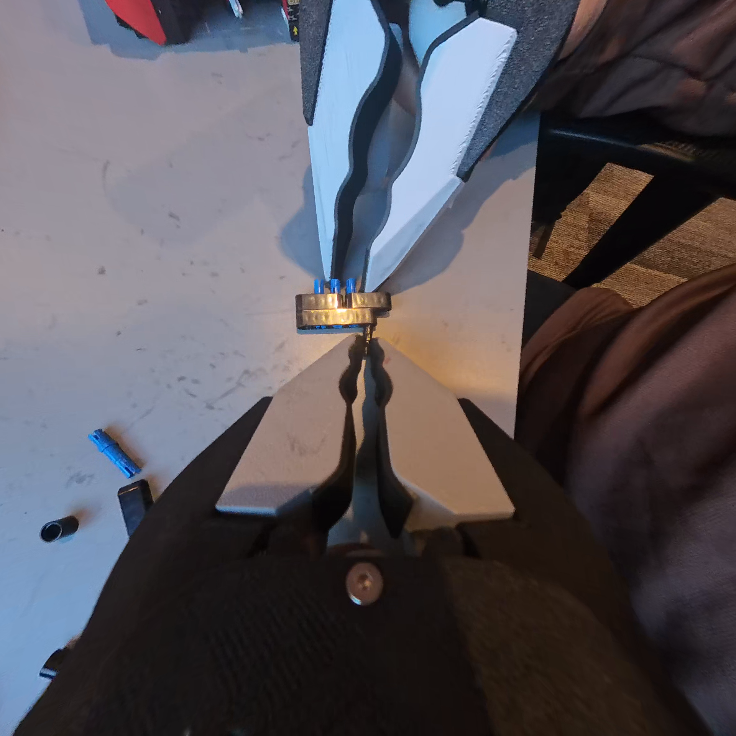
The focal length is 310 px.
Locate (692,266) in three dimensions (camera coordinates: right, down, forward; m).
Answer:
(1.123, -0.352, 1.069)

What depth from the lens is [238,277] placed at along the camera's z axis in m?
0.155

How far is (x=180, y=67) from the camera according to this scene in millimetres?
178

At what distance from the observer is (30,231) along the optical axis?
0.146m

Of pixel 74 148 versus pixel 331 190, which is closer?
pixel 331 190

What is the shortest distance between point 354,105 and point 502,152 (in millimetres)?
124

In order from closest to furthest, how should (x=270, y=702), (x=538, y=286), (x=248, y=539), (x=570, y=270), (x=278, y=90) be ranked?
(x=270, y=702) → (x=248, y=539) → (x=278, y=90) → (x=538, y=286) → (x=570, y=270)

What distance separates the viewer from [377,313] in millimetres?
158

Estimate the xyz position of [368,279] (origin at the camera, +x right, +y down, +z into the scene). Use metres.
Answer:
(0.000, -0.041, 0.145)

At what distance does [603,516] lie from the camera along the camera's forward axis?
0.506ft

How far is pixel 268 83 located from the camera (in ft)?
0.603

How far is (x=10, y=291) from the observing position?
139 mm

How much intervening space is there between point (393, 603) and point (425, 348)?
0.124 m

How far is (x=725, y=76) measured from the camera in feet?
0.565

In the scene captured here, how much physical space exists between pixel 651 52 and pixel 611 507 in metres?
0.242

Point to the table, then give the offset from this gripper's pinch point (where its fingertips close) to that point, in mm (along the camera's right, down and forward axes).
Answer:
(159, 239), offset (-104, -49, 1)

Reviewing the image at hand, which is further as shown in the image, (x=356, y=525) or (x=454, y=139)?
(x=356, y=525)

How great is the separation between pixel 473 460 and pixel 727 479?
13.2 centimetres

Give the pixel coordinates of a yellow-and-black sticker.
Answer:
(294,23)
